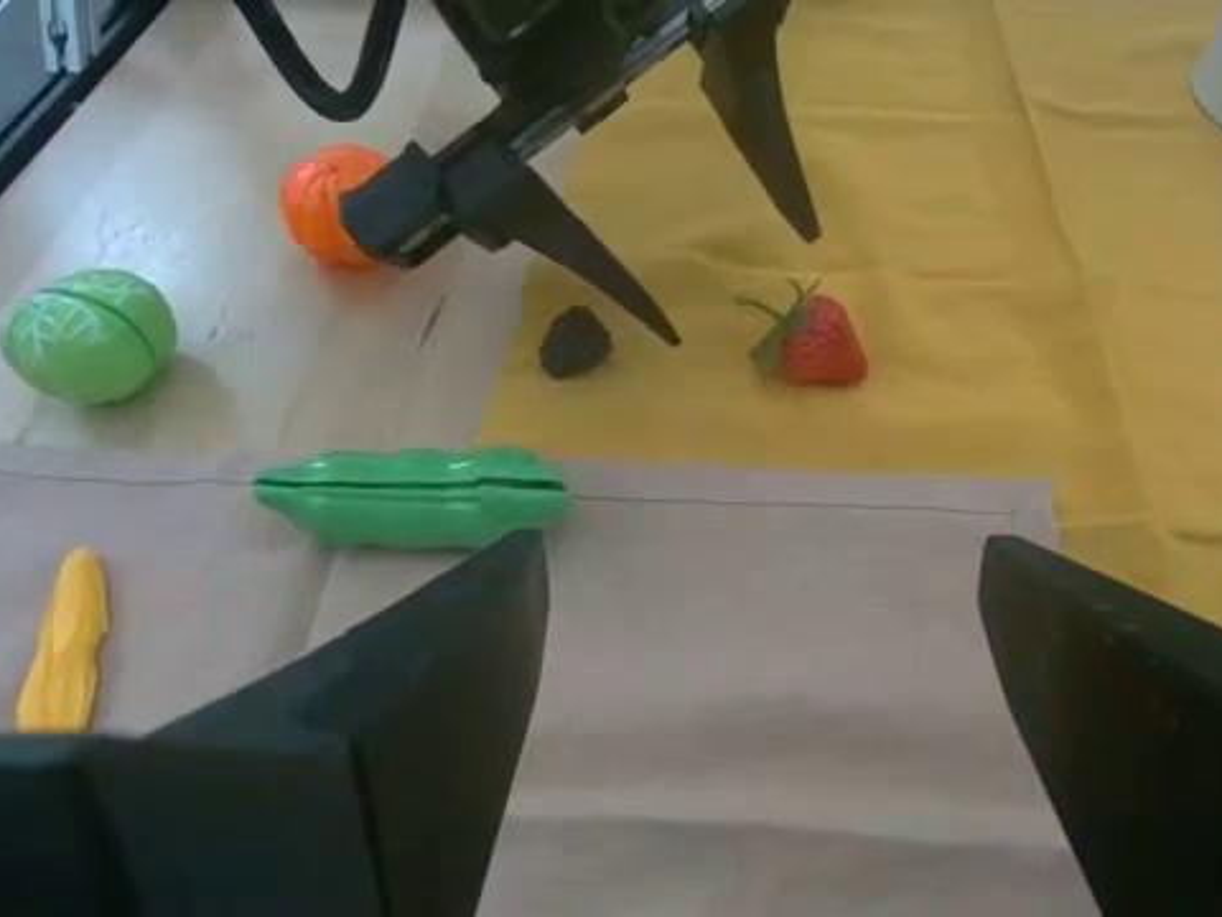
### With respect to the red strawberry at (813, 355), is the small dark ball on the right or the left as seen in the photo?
left

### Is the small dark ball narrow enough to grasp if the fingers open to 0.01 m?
no

